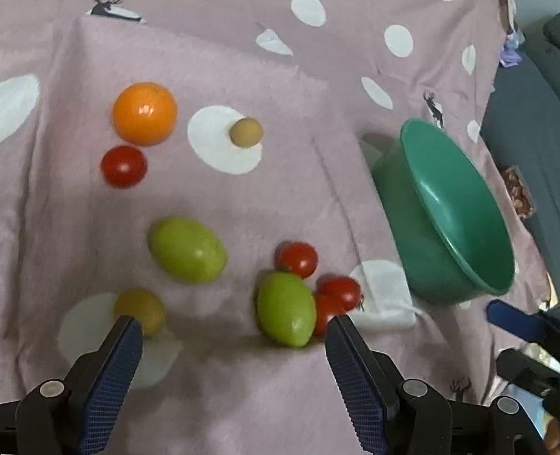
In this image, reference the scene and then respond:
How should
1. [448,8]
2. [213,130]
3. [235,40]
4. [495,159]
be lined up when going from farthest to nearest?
[495,159] > [448,8] > [235,40] > [213,130]

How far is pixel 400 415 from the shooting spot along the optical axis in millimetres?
71

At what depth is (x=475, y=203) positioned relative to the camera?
397 millimetres

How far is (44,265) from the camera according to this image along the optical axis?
15.5 centimetres

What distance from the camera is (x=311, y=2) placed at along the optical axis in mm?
497

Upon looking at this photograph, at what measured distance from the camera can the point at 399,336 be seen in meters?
0.238

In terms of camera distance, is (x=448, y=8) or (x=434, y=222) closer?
(x=434, y=222)

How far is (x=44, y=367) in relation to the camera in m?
0.115

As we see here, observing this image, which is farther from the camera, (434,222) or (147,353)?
(434,222)

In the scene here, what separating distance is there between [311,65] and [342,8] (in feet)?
0.718

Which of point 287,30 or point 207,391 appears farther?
point 287,30

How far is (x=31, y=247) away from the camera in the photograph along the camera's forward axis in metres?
0.148

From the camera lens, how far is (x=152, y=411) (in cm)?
13.7

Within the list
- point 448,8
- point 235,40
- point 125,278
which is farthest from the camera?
point 448,8

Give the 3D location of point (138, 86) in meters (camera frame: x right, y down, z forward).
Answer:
(-0.096, -0.099, 0.208)

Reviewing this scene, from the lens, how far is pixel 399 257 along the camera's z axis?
28.2 cm

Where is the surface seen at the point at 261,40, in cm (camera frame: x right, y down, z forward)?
(-1.7, -22.7, 37.2)

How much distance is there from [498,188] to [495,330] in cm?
43.8

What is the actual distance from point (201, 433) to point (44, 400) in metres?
0.106

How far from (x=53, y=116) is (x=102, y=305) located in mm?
126

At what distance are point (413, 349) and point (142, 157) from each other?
25.7 cm

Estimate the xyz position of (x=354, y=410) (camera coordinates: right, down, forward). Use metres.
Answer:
(0.023, 0.052, 0.087)

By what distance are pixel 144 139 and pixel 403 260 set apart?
23.8 centimetres
